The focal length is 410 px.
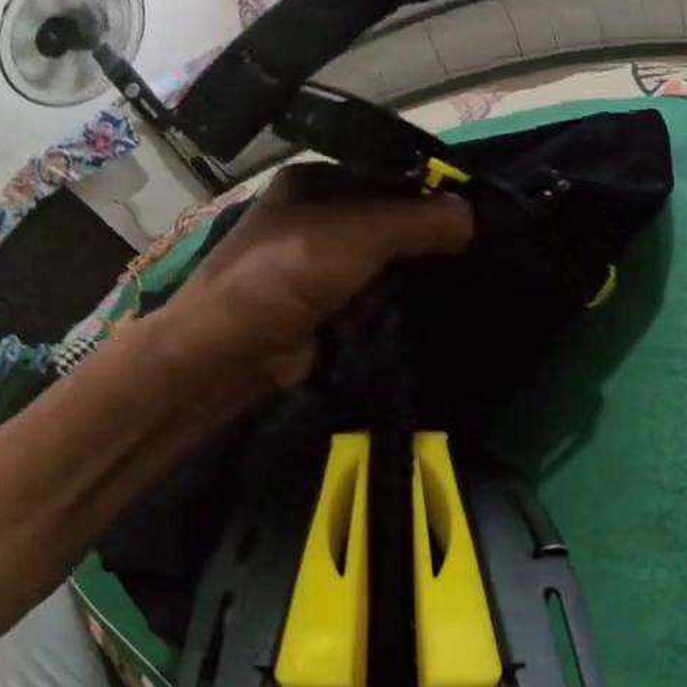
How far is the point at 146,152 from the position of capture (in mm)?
1873

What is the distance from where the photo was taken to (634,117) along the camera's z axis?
0.355 m

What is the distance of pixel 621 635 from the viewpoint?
0.483ft

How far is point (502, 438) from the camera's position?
0.269 m

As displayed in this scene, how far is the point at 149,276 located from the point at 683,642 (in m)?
1.386

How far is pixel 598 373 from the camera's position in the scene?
0.854ft

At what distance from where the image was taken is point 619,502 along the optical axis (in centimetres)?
19.7

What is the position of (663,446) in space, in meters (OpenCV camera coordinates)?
(0.204, 0.055, 0.202)

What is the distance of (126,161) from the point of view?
5.860ft

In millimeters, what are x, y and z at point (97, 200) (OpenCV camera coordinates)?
(-1089, -680, 1642)

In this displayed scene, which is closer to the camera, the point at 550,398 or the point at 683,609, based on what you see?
the point at 683,609

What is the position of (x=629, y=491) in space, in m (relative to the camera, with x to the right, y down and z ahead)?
(0.177, 0.083, 0.198)

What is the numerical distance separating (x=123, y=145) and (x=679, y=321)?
2.134 m

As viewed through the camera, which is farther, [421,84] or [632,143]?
[421,84]

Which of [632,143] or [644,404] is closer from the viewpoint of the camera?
[644,404]

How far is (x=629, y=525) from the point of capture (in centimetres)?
18.5

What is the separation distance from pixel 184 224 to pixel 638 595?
4.871 feet

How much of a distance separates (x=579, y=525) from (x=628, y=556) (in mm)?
37

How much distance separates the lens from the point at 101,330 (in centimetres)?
119.7

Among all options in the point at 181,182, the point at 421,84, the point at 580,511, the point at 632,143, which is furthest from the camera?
the point at 181,182

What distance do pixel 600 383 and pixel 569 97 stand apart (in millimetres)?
616

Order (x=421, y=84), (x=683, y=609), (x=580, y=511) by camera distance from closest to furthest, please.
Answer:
(x=683, y=609) < (x=580, y=511) < (x=421, y=84)

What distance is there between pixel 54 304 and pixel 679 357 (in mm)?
1874
